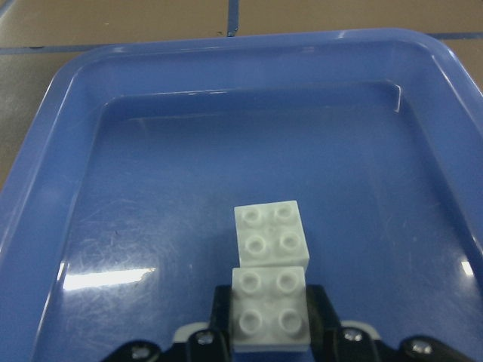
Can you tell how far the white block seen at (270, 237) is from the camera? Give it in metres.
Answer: 0.164 m
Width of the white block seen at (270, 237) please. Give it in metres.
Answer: 0.031 m
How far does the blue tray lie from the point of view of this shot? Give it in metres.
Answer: 0.234 m
